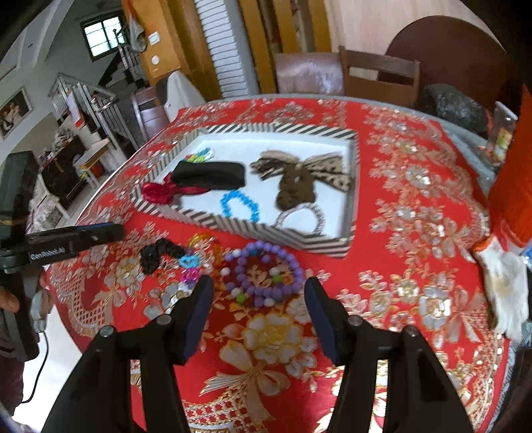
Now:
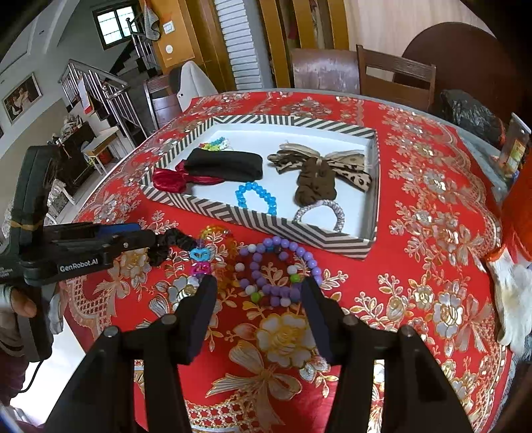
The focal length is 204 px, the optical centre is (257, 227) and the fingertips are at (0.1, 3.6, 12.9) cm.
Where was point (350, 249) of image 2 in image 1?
[330, 249]
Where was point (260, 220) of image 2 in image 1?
[242, 226]
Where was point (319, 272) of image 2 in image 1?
[301, 273]
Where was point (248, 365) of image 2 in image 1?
[237, 364]
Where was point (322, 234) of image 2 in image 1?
[300, 236]
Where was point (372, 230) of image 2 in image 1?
[351, 229]
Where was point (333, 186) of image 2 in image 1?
[312, 189]
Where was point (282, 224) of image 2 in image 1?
[263, 229]
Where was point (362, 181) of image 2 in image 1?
[342, 182]
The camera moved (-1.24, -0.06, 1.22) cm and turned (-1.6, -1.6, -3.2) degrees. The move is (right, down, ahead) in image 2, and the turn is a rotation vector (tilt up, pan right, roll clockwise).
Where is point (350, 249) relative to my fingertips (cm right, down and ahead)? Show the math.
In image 1: (330, 249)
Lens distortion: too large to triangulate
Depth ≈ 17.5 cm
Right of the camera ≈ 8.7 cm
Down from the camera ≈ 2.0 cm
From the fingertips = (right, down, depth) - fingertips = (8.7, 2.0, 17.5) - (0.1, 3.6, 12.9) = (8.6, -1.6, 4.6) cm
If I closed now, would that point be between the fingertips? no
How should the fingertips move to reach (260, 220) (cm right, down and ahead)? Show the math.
In image 1: (242, 226)
Lens distortion: small
Without the rotation = (242, 226) rotated by (1.6, 1.6, 3.2) degrees = (248, 220)
Disparity in x = 248 - 260 = -12 px
Pixels from centre = 248 - 257 = -9 px
Depth = (focal length · move right - pixels from centre · move ahead) / disparity = (204 · (-1.24) - (-9) · 1.22) / (-12) = (-252.96 - (-10.98)) / (-12) = -241.98 / (-12) = 20.2 cm
Right of the camera = (x - centre x) · depth / focal length = (260 - 257) · 20.2 / 204 = 0.3 cm
Down from the camera = (y - centre y) · depth / focal length = (220 - 227) · 20.2 / 204 = -0.7 cm
From the fingertips = (right, down, depth) - fingertips = (0.3, -0.7, 20.2) - (0.1, 3.6, 12.9) = (0.2, -4.3, 7.3) cm
If I closed now, would that point be between the fingertips? no
